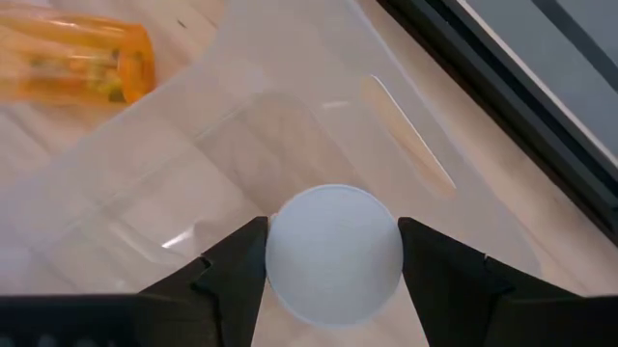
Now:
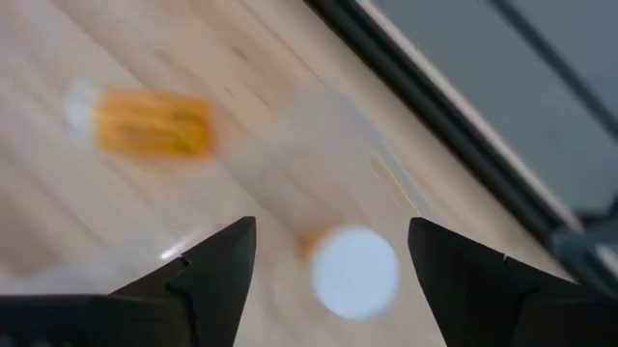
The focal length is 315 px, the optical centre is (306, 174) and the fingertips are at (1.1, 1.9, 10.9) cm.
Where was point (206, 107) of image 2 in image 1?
[143, 36]
